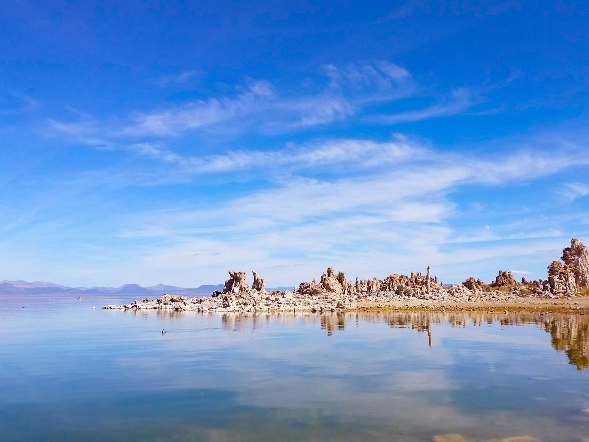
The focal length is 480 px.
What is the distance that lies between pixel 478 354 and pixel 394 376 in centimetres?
560

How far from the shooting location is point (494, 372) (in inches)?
572

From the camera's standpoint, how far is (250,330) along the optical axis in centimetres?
2912

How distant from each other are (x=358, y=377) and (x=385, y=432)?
508cm

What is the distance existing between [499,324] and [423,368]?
17.8 m

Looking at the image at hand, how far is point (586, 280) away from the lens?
188 ft

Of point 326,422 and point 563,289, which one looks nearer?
point 326,422

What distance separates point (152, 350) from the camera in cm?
2106

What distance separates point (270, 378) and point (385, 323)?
19.9m

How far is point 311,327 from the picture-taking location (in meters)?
30.9

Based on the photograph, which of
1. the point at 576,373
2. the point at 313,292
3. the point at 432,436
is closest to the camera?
the point at 432,436

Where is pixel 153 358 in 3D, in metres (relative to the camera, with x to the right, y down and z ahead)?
(-5.30, 5.24, 18.69)

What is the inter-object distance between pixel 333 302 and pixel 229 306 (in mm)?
11476

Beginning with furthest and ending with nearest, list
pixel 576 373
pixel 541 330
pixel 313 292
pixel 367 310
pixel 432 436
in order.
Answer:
pixel 313 292, pixel 367 310, pixel 541 330, pixel 576 373, pixel 432 436

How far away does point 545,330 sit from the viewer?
2618 cm

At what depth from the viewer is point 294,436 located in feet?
30.0

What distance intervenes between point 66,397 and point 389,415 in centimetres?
811

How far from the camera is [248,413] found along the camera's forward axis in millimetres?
10726

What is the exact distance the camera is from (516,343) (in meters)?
20.8

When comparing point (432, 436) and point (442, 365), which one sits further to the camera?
point (442, 365)

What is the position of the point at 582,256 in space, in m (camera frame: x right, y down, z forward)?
(36.84, 4.57, 59.25)

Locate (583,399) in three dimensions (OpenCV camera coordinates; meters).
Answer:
(6.93, 4.29, 11.12)

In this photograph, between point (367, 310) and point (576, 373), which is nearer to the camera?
point (576, 373)
